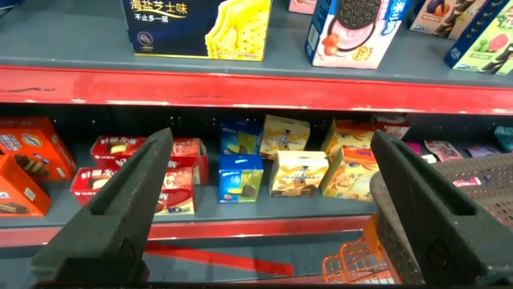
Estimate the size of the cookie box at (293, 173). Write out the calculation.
True span ≈ 11.8 cm
Edges: (271, 173), (324, 173)
Span in the image = 324 - 271 = 53 px
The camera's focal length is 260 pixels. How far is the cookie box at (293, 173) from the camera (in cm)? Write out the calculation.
Distance = focal length · true span / span in the image = 260 · 11.8 / 53 = 57.9 cm
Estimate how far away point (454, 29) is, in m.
0.430
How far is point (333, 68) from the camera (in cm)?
32.8
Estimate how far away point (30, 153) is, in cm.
52.1
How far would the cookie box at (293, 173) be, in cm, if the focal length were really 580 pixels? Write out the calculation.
Distance = focal length · true span / span in the image = 580 · 11.8 / 53 = 129.1 cm
